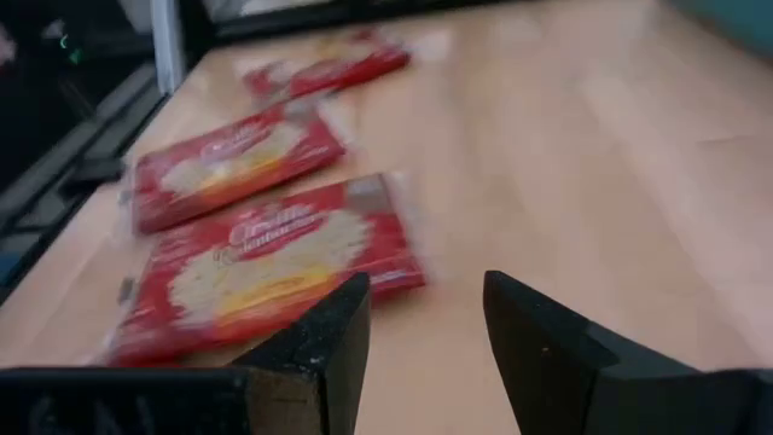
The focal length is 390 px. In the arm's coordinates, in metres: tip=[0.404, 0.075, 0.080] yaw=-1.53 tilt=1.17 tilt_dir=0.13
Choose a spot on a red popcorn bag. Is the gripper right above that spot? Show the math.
Red popcorn bag: pixel (224, 164)
Spot straight below the gripper: (454, 403)
Error right in the picture ≈ -0.159 m
Error up in the picture ≈ 0.187 m
Picture right, in the arm's axes = (cos(yaw), sin(yaw)) = (cos(-1.53), sin(-1.53)) = (0.041, -0.999)
Picture up, in the arm's axes = (-sin(yaw), cos(yaw)) = (0.999, 0.041)
Move = error right * picture right + error up * picture up = -0.159 * (0.041, -0.999) + 0.187 * (0.999, 0.041) = (0.180, 0.167) m
New position = tip + move = (0.404, 0.075) + (0.180, 0.167) = (0.584, 0.242) m
Length of the move = sqrt(0.180^2 + 0.167^2) = 0.246 m
Lined up (within 0.02 m)? 0.246 >= 0.02, so no
